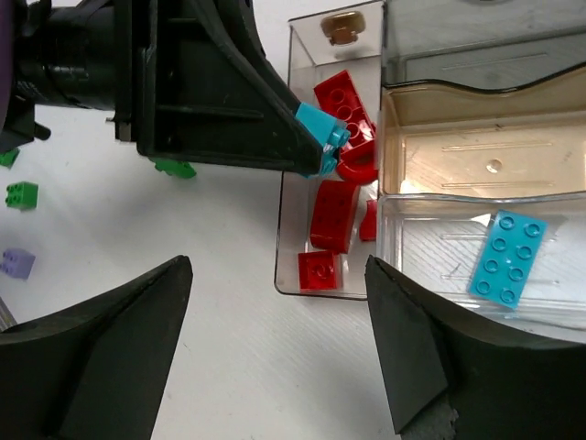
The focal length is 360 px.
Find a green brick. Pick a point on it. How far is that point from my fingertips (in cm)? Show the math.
Where the fingertips would meet: at (278, 265), depth: about 14.9 cm
Green brick: at (23, 192), depth: about 47.0 cm
Ahead = object depth - fingertip depth = 47.0 - 14.9 = 32.1 cm
Right of the fingertips: about -35.2 cm
Down from the fingertips: about -5.9 cm
Distance = sqrt(ahead^2 + right^2 + down^2) = sqrt(32.1^2 + (-35.2)^2 + (-5.9)^2) = 48.0 cm
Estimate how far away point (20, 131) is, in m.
0.227
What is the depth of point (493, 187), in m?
0.280
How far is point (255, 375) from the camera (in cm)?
32.9
